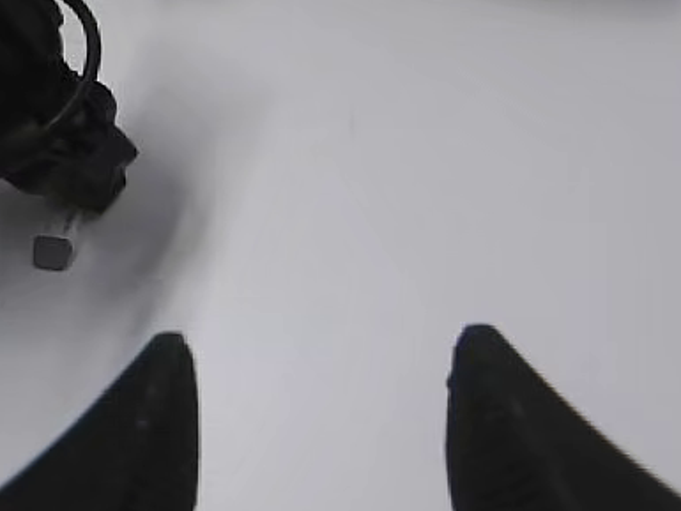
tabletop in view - True
